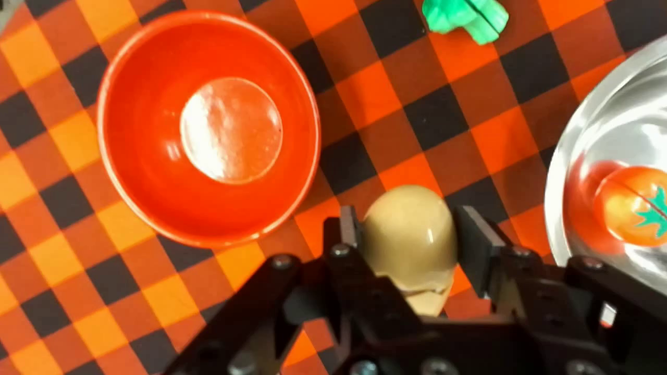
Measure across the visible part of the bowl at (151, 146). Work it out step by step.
Actual size ≈ 16.3 cm
Edges: (98, 132), (320, 125)
Apparent size = sqrt((320 - 98)^2 + (132 - 125)^2) = 222 px
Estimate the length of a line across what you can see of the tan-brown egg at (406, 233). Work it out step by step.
Actual size ≈ 4.6 cm
Edges: (373, 202), (453, 278)
Apparent size = sqrt((453 - 373)^2 + (278 - 202)^2) = 110 px
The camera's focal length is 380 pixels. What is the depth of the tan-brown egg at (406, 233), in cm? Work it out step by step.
Distance = focal length * actual size / apparent size = 380 * 4.6 / 110 = 15.9 cm
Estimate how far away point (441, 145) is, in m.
0.307
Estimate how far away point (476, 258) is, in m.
0.143
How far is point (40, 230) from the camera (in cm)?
35.8
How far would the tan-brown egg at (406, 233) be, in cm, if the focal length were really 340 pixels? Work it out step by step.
Distance = focal length * actual size / apparent size = 340 * 4.6 / 110 = 14.2 cm
